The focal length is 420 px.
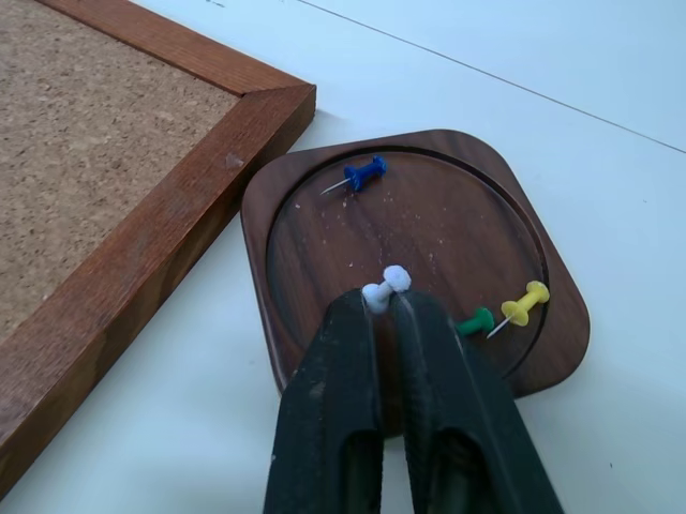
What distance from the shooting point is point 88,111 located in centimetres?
13.9

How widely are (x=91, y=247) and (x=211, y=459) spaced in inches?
2.58

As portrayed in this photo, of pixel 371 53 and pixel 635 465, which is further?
pixel 371 53

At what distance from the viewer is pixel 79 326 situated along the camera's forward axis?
0.104 meters

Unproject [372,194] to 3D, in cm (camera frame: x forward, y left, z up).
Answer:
(13.4, -1.1, 2.0)

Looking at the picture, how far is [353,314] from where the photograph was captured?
0.084 metres

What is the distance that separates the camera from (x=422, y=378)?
2.61 inches

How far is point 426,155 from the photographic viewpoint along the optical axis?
0.473 feet

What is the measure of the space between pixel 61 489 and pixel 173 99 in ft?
0.392

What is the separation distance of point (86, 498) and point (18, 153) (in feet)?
0.333

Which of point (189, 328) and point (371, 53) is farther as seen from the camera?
point (371, 53)

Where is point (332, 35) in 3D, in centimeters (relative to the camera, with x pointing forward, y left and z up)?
(18.9, 0.2, 10.1)

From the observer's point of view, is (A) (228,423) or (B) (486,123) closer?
(A) (228,423)

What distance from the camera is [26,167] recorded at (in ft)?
0.413

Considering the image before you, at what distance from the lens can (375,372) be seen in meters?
0.068

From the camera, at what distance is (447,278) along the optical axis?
0.401ft

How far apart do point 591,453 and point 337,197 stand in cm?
10.2

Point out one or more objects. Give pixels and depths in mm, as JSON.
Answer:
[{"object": "white pushpin", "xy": [388, 286], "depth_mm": 102}, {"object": "dark wooden tray", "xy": [451, 236], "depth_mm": 129}]
